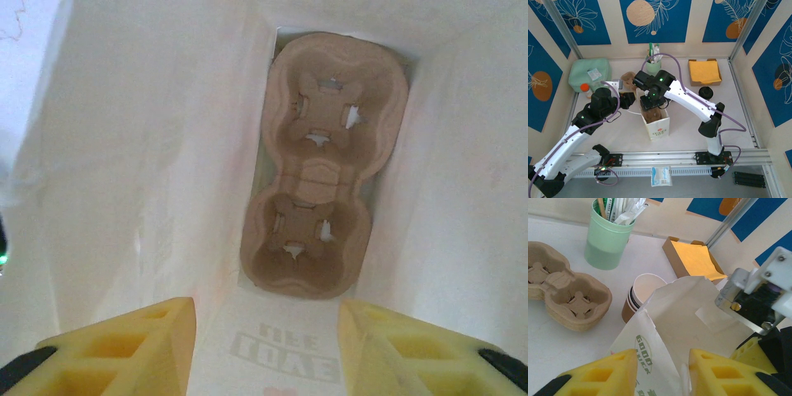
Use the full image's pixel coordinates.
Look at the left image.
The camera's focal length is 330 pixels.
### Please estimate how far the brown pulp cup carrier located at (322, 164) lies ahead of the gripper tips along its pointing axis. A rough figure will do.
17 cm

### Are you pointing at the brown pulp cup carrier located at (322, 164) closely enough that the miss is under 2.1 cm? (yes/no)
No

